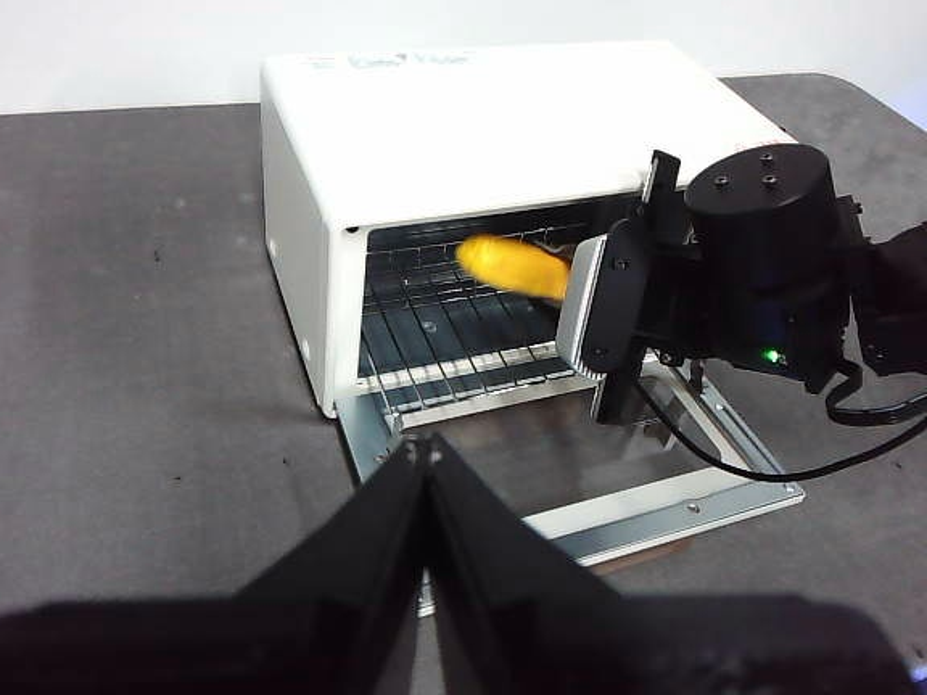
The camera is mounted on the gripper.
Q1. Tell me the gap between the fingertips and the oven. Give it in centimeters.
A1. 38.3 cm

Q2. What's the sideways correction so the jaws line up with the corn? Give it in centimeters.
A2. right 5.3 cm

